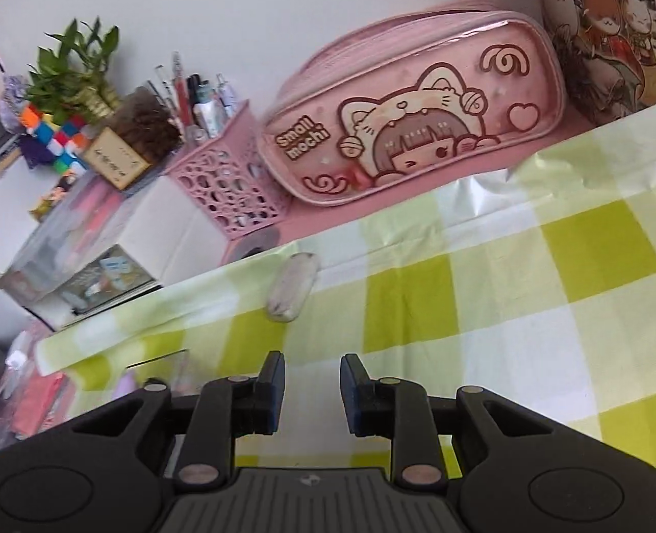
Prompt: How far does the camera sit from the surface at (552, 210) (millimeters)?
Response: 188 millimeters

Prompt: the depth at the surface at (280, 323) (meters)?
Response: 0.25 meters

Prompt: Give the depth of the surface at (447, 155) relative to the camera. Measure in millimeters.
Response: 246 millimeters

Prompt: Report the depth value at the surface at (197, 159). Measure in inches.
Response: 12 inches

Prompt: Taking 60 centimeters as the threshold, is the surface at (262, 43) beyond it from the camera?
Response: No

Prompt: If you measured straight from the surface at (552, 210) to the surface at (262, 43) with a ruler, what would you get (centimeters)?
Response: 26 centimeters

